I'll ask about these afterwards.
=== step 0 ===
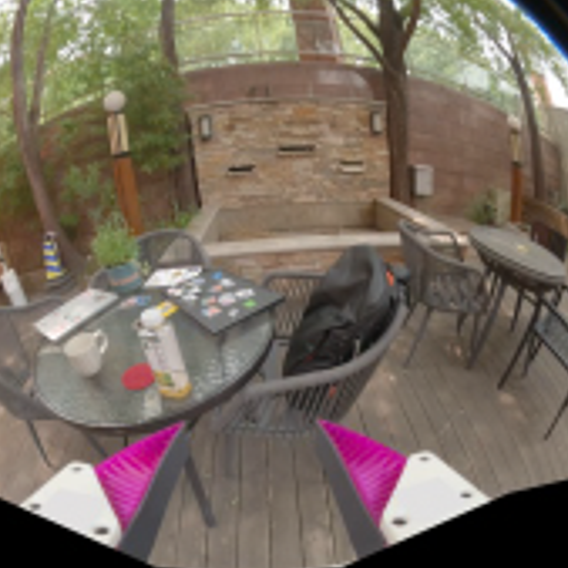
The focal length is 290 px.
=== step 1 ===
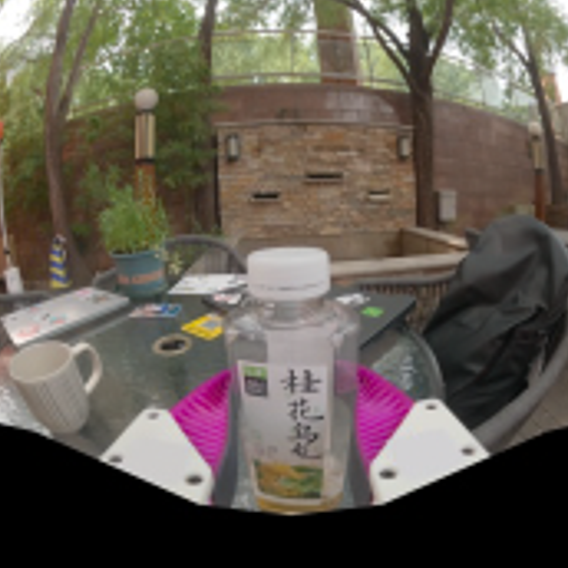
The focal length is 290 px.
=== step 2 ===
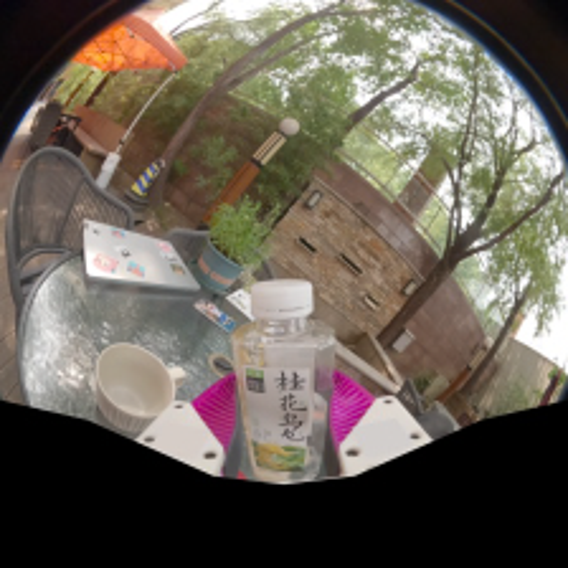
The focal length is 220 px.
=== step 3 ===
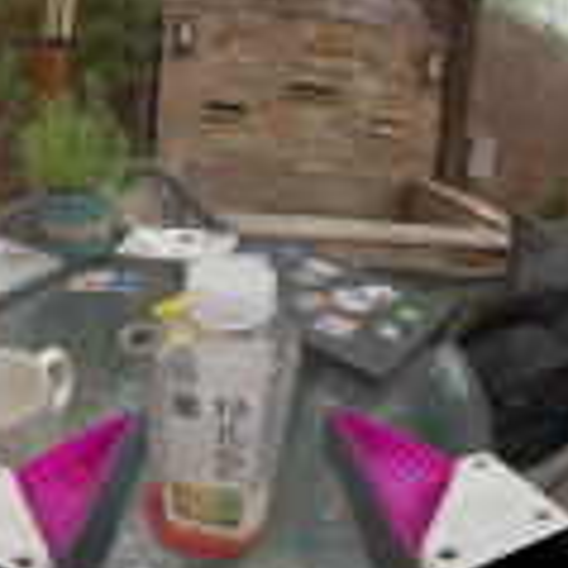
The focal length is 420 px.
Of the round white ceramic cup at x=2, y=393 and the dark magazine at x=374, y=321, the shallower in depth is the round white ceramic cup.
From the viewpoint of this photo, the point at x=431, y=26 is 316 cm away.
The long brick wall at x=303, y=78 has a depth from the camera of 311 cm.
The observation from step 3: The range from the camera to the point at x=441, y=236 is 206 cm.
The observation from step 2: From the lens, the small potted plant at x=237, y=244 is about 58 cm away.
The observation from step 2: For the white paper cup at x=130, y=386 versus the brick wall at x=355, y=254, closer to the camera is the white paper cup.
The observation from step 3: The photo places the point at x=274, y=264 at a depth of 65 cm.
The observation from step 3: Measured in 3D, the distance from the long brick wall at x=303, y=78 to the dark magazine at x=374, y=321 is 311 cm.
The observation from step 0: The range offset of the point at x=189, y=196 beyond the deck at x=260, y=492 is 245 cm.
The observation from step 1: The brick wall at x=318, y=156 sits 316 cm from the camera.
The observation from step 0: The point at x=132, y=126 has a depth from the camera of 242 cm.
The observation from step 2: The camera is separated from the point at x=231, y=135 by 254 cm.
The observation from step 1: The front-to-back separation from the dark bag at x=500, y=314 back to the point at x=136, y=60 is 173 cm.
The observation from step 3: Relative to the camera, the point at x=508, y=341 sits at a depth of 59 cm.
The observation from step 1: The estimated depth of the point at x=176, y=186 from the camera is 262 cm.
